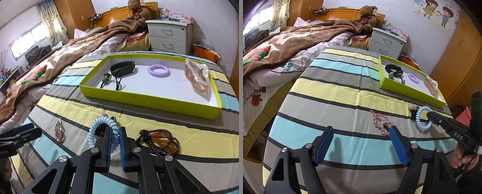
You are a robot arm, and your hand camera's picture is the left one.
How far is it from the yellow-green tray at (148, 101) over to the spot at pixel (105, 21)? -> 2077 mm.
How far is the yellow-green tray at (148, 101) from where the picture was taken? -> 155 mm.
need distance the spot at pixel (43, 104) to the spot at pixel (145, 57) -> 331 mm.
Please report the distance between the lens and the spot at pixel (145, 57). -> 258 mm.
Estimate depth: the spot at pixel (43, 104). -> 257 mm.
Identify whichever of the spot at pixel (105, 21) and the spot at pixel (174, 33) lies farther from the camera. -> The spot at pixel (105, 21).
Compute the norm of the vector from the spot at pixel (172, 65) to the spot at pixel (174, 33). -> 735 mm.
